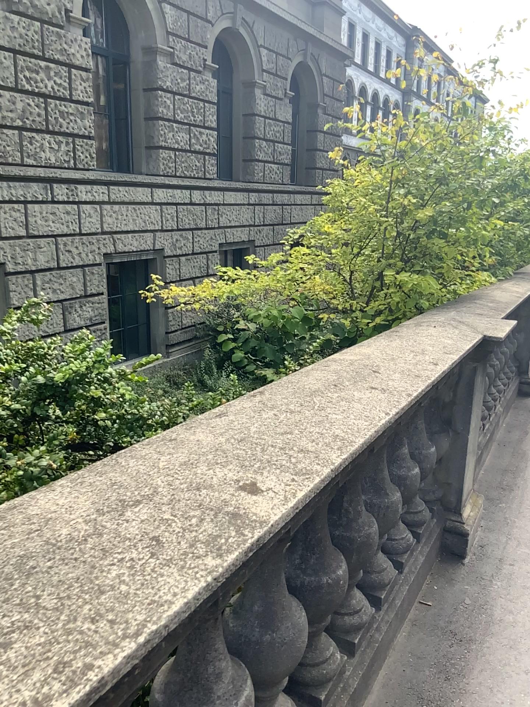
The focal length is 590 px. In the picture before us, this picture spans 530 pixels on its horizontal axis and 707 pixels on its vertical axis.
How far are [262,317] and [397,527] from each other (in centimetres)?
193

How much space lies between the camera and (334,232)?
3.99m

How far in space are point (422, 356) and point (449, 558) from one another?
1315 mm

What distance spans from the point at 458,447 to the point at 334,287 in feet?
4.61

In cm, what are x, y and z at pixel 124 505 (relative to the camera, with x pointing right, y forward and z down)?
(-19, 81, 22)

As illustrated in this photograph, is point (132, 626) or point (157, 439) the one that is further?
point (157, 439)

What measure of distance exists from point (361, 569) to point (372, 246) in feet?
7.94

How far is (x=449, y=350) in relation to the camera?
1970 millimetres

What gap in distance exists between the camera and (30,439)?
1681mm

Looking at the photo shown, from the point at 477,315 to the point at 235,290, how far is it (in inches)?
72.7

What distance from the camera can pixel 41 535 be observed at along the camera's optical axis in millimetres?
712

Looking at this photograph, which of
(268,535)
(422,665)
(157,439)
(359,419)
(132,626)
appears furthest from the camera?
(422,665)

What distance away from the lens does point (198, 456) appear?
993mm

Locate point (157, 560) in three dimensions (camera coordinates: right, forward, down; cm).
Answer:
(-13, 69, 25)

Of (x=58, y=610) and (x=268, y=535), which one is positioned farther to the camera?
(x=268, y=535)

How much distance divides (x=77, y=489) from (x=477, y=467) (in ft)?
11.1

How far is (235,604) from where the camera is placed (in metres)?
1.18

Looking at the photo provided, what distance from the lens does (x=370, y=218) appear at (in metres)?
3.78

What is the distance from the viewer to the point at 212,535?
760mm

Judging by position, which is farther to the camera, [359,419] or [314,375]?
[314,375]

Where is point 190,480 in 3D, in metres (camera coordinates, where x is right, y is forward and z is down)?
(-0.11, 0.90, 0.21)

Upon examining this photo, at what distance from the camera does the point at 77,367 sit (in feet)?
5.49

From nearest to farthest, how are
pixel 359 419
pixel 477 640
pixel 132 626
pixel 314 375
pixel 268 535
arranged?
pixel 132 626, pixel 268 535, pixel 359 419, pixel 314 375, pixel 477 640
